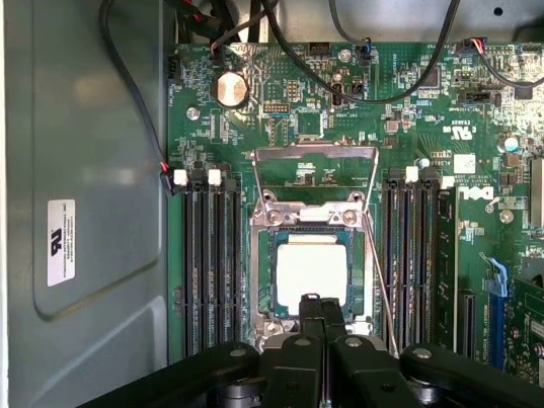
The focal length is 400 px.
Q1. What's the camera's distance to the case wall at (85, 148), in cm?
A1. Approx. 16.4 cm

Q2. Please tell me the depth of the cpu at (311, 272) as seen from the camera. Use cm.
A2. Approx. 24.3 cm

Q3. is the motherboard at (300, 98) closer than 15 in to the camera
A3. Yes

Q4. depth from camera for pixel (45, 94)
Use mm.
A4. Approx. 137 mm

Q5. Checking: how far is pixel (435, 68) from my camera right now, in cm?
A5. Approx. 23.9 cm

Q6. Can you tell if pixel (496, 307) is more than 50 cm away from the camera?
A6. No

